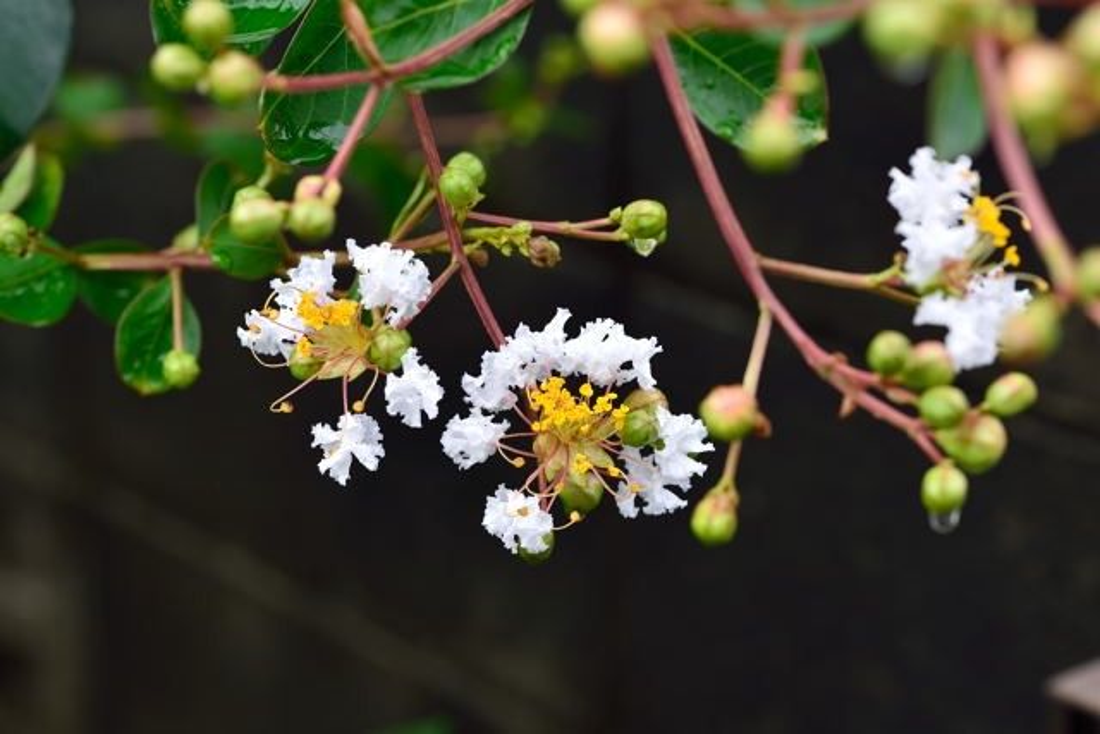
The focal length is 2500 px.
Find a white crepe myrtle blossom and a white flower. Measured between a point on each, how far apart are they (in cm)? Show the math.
White crepe myrtle blossom: pixel (576, 427), depth ≈ 32.9 cm
White flower: pixel (973, 317), depth ≈ 28.8 cm
Gap in the image plane ≈ 4.7 cm
Depth gap = 32.9 - 28.8 = 4.1 cm
Straight-line distance = √(gap in the image plane² + depth gap²) = √(4.7² + 4.1²) = 6.2 cm
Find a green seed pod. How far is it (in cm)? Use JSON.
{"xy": [975, 442], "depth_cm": 29.8}
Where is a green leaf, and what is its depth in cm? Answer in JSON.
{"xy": [743, 83], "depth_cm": 33.8}
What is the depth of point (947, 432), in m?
0.299
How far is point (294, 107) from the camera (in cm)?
33.6
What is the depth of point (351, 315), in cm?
32.7
